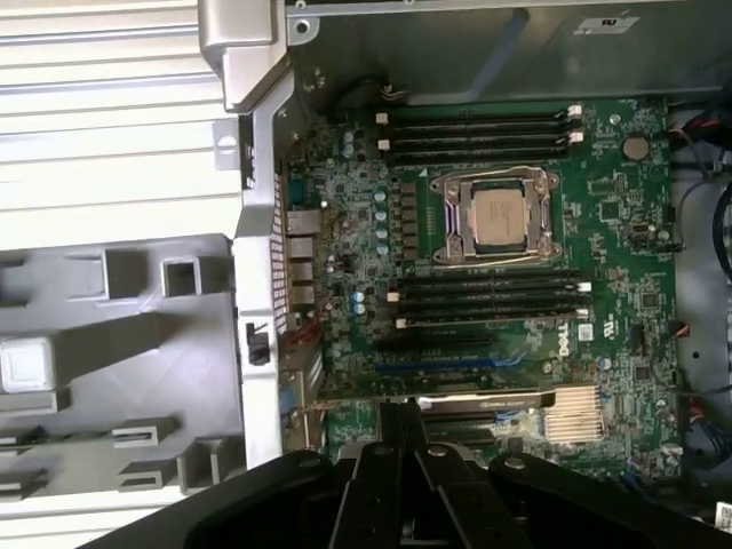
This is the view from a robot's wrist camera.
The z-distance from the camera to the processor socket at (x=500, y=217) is 35.0 centimetres.
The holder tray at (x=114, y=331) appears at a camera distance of 30.2 centimetres.
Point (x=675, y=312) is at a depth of 35.7 centimetres.
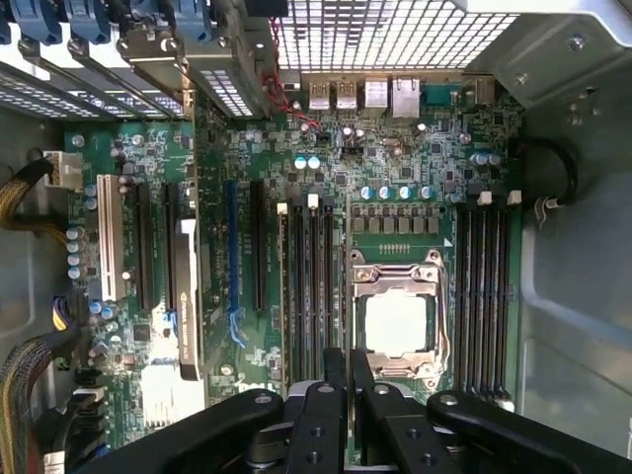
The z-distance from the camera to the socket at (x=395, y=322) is 27.3 centimetres.
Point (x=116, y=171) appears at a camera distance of 27.0 centimetres.
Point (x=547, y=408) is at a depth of 24.8 centimetres.
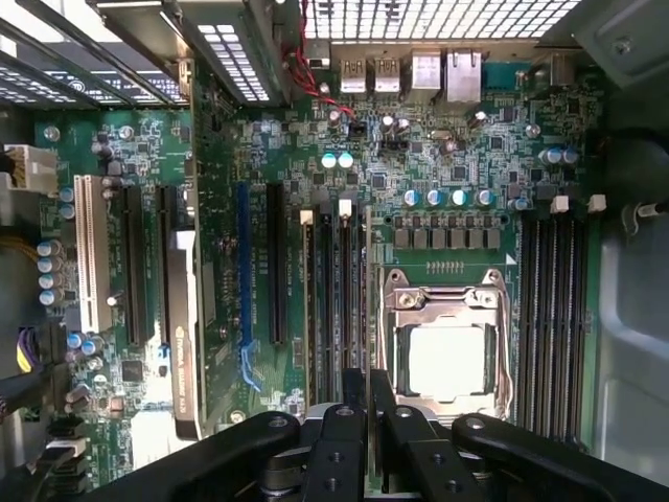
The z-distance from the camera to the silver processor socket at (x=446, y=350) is 23.3 centimetres.
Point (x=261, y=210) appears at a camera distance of 23.4 centimetres.
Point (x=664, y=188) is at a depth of 19.2 centimetres.
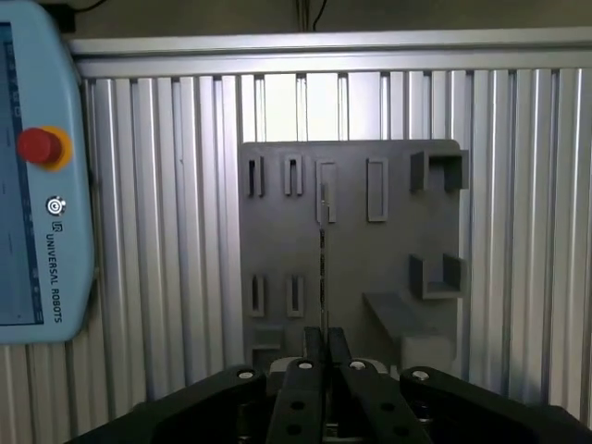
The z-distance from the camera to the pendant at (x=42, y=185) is 31.1 centimetres.
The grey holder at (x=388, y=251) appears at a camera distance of 34.4 centimetres.
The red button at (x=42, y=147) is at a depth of 29.3 centimetres.
